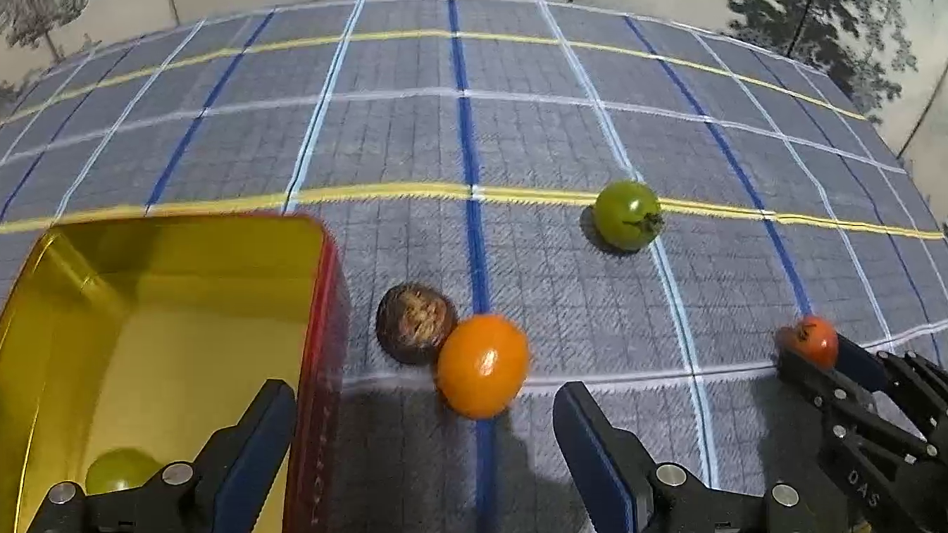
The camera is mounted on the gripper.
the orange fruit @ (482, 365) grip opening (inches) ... 1.3
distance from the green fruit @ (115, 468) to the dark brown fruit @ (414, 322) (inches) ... 5.4
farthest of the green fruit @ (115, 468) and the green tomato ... green tomato
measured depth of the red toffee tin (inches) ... 5.5
